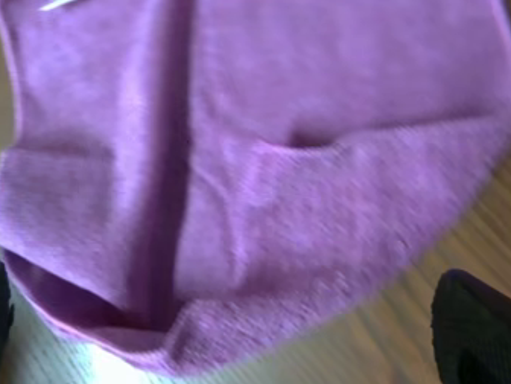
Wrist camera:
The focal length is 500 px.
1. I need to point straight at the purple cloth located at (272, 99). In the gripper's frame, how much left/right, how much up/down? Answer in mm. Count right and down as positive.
(28, 29)
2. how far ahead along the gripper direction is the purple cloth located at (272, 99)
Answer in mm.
178
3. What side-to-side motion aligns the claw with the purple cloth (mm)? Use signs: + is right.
28
